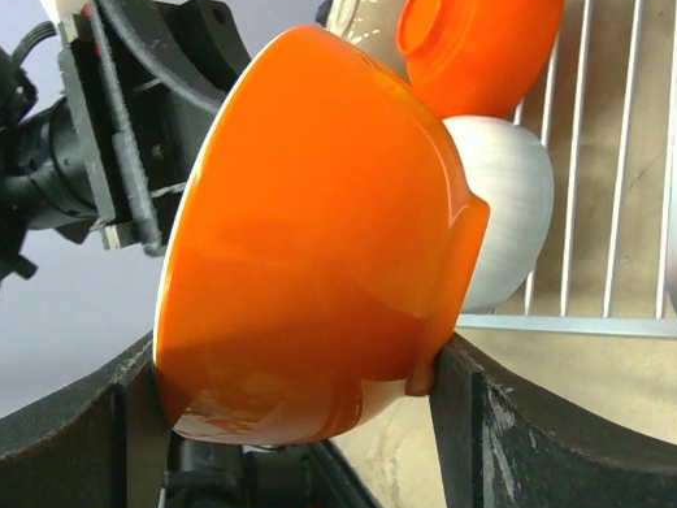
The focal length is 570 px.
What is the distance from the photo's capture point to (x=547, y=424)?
0.083m

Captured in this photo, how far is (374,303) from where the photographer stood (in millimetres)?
113

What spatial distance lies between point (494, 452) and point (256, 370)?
0.153 ft

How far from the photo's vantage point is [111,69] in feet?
0.677

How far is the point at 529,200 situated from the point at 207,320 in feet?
0.701

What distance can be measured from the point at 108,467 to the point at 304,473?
463 millimetres

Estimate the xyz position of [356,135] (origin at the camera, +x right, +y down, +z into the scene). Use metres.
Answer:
(0.003, -0.023, 0.112)

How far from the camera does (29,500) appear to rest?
0.063 metres

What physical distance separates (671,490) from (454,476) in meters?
0.075

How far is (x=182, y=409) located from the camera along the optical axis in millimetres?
116

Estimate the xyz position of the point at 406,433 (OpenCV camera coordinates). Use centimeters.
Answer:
(5.2, 13.8, 43.3)

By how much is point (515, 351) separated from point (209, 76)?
241mm

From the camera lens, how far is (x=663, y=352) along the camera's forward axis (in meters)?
0.268

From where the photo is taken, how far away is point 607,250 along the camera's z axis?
1.012 ft

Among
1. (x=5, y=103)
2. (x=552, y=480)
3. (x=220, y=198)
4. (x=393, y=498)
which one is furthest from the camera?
(x=393, y=498)

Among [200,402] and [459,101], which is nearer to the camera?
[200,402]

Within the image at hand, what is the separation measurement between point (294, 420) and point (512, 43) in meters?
0.263

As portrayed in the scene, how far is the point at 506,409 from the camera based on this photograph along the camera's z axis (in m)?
0.090

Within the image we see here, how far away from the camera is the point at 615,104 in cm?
32.6

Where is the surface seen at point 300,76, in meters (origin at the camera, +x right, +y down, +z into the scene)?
(-0.008, -0.035, 0.112)

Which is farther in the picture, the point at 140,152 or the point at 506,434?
the point at 140,152

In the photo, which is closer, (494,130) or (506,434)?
(506,434)

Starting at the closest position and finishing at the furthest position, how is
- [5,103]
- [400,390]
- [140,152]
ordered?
[400,390] → [140,152] → [5,103]
